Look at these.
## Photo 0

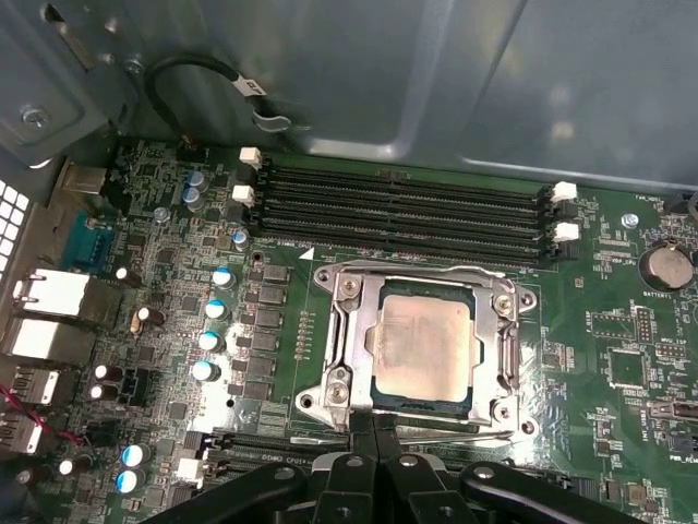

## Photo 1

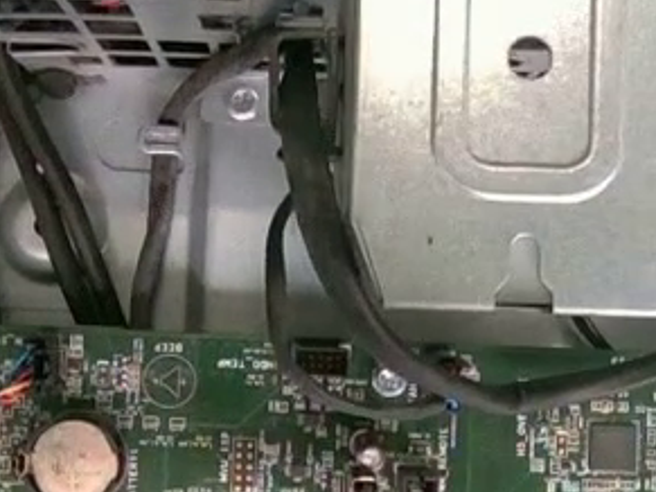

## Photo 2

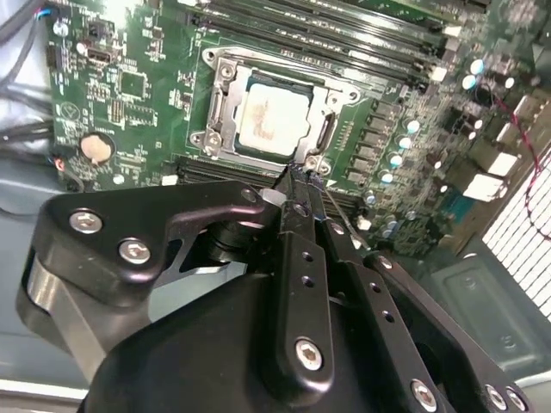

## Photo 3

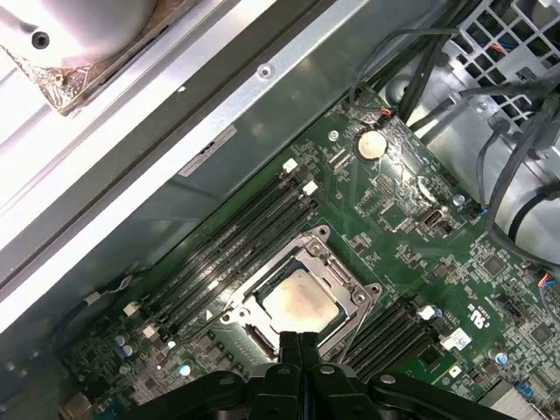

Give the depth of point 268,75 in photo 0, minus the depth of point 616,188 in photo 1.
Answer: 48 millimeters.
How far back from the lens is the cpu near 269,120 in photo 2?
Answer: 223 millimeters.
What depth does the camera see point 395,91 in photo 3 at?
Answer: 265 millimeters.
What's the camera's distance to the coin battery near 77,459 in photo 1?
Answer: 195 millimeters.
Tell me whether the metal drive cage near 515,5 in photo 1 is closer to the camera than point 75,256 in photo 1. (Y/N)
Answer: Y.
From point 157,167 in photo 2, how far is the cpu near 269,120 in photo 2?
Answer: 90 millimeters.
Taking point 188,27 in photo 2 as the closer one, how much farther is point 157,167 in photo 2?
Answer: 49 millimeters.
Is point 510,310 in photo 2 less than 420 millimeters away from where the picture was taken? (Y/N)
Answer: Y.
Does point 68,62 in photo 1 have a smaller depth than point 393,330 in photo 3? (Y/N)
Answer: Y.
